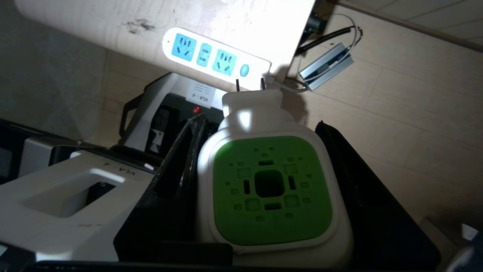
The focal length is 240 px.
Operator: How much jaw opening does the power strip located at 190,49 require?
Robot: About 2.0 inches
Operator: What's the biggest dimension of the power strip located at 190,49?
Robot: About 6.6 inches
